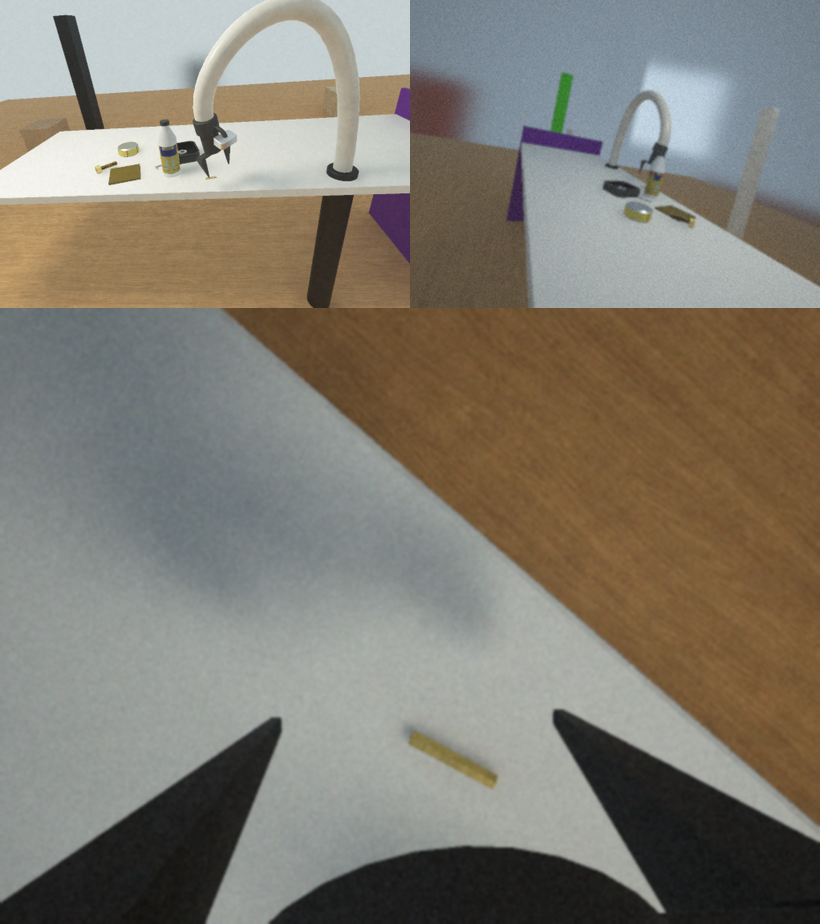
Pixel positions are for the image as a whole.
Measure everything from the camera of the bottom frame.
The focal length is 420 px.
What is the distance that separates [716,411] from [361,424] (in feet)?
1.872

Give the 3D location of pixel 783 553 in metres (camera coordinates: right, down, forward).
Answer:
(0.603, -0.099, 0.682)

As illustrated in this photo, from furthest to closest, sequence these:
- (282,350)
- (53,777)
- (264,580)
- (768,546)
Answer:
1. (282,350)
2. (768,546)
3. (53,777)
4. (264,580)

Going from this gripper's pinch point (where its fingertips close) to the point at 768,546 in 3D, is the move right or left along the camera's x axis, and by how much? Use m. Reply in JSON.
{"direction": "right", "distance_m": 0.576}

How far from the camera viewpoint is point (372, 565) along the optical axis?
0.162 meters

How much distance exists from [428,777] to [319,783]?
0.161 feet

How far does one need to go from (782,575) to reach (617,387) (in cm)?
40.6

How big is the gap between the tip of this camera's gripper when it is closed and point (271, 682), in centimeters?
8.1

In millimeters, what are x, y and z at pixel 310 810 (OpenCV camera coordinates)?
(-45, 88, 191)

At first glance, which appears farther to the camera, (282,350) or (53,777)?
(282,350)

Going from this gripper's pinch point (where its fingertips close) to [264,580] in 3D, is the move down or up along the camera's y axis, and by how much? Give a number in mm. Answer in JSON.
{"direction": "up", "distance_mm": 45}

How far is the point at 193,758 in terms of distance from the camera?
7.69 inches

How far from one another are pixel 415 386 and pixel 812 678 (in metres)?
0.833

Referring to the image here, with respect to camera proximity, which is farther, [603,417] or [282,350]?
[282,350]

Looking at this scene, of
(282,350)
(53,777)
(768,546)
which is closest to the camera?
(53,777)

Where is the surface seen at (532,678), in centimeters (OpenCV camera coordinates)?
(4.6, 2.3, 16.0)

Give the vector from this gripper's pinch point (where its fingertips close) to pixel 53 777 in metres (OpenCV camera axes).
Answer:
(-0.182, 0.050, 0.086)

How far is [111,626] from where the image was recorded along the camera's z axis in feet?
0.615

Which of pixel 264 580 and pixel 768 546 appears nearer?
pixel 264 580

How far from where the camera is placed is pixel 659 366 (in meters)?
0.657

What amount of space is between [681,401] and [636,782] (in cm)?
78.3

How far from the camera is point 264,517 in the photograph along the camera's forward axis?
16.5cm

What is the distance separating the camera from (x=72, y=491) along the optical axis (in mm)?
177

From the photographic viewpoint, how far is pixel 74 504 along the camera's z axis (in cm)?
17.8

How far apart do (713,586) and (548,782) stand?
716 millimetres

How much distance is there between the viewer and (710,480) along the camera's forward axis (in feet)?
2.223

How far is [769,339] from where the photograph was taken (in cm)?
62.6
